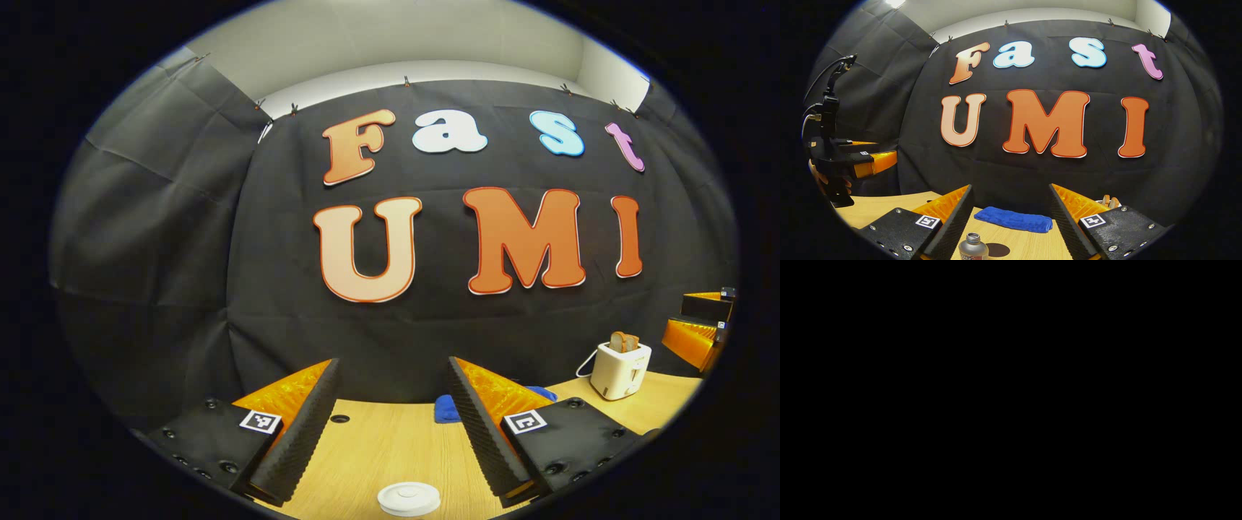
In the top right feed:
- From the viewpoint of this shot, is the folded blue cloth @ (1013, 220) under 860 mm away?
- yes
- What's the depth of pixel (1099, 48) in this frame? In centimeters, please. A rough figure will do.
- Maybe 53 cm.
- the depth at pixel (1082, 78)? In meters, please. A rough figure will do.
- Pixel (1082, 78) sits about 0.53 m away.
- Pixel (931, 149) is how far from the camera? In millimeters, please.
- Roughly 729 mm from the viewpoint.
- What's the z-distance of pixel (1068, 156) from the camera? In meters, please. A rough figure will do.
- Roughly 0.52 m from the viewpoint.
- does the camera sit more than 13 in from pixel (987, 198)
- yes
